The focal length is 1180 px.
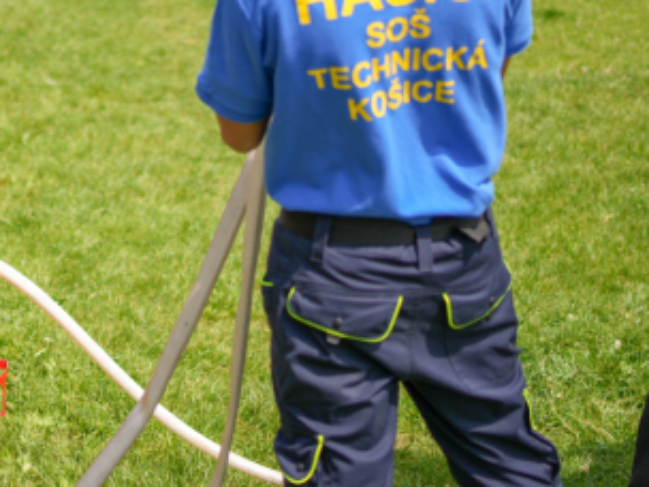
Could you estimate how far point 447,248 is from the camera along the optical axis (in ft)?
7.02

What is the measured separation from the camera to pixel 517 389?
89.6 inches

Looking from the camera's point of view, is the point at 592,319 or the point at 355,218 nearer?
the point at 355,218

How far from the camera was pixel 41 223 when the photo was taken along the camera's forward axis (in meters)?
5.75

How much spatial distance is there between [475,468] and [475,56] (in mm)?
768

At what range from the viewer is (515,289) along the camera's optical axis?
5.03 m

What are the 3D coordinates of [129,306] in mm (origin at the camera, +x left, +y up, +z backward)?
(792, -257, -4798)

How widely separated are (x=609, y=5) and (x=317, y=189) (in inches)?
393

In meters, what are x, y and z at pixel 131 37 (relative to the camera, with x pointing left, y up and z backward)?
(1.69, 1.81, -10.24)

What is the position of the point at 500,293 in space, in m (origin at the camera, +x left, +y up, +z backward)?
(-0.31, -0.09, -2.24)

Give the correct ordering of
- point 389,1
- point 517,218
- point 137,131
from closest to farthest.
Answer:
1. point 389,1
2. point 517,218
3. point 137,131

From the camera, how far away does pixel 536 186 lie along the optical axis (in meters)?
6.46

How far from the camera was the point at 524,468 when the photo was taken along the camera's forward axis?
90.2 inches

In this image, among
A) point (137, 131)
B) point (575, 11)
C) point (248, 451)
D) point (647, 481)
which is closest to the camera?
point (647, 481)

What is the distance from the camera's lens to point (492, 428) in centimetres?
225

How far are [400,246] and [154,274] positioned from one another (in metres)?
3.19

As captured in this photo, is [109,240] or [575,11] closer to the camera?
[109,240]

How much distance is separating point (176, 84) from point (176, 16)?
2.81m

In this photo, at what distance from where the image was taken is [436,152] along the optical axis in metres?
2.12

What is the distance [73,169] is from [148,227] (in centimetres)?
104

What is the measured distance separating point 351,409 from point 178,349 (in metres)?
0.52

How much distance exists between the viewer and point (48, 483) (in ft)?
11.8

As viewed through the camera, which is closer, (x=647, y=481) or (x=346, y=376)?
(x=346, y=376)
